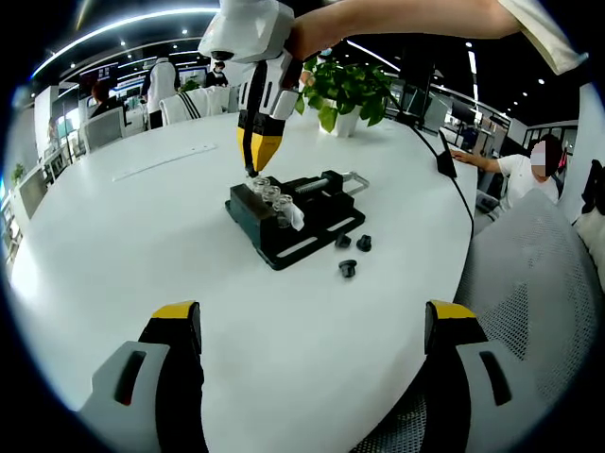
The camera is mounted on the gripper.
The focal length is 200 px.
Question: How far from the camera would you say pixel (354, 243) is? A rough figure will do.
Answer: That's 23 centimetres.

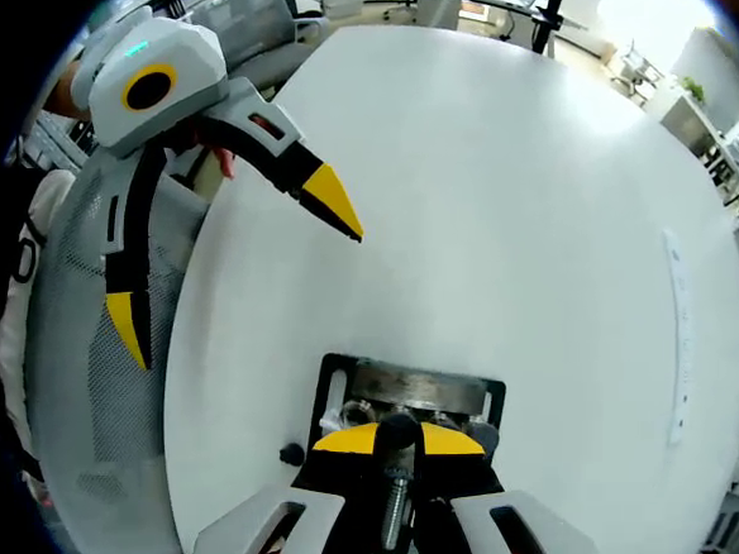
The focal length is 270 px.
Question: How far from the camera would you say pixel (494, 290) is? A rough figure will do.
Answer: That's 20 centimetres.

